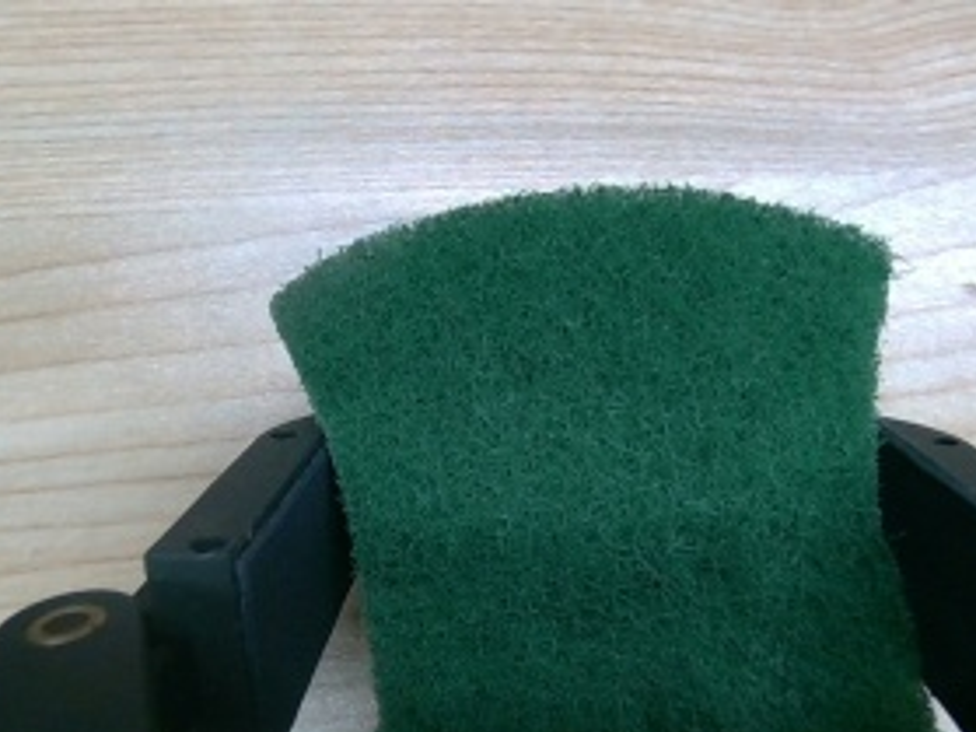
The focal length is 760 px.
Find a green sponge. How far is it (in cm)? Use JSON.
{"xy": [582, 355], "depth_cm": 7.5}
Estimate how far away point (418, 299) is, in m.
0.08
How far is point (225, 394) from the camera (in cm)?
11.5
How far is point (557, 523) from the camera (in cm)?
7.2
